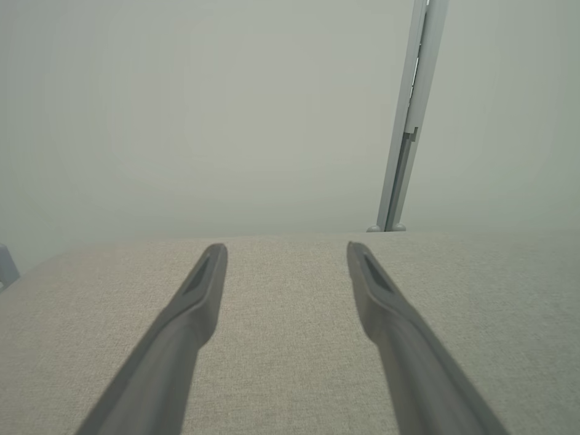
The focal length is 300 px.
the spot at [250, 231] depth:
77cm.
point-to-point distance the spot at [261, 165]–the spot at [250, 231]:
17cm.
camera proximity the spot at [50, 337] vs the spot at [261, 165]:
The spot at [50, 337].
